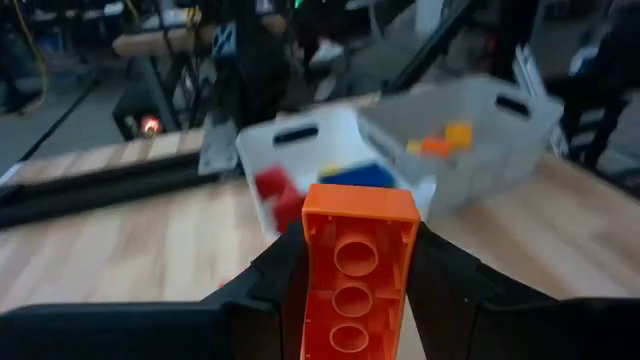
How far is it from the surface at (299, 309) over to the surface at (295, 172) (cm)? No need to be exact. About 33 centimetres
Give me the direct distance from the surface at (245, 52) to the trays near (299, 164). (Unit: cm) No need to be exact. About 14 centimetres
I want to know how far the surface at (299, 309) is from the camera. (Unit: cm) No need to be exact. About 8 centimetres
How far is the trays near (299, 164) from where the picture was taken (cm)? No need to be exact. About 40 centimetres
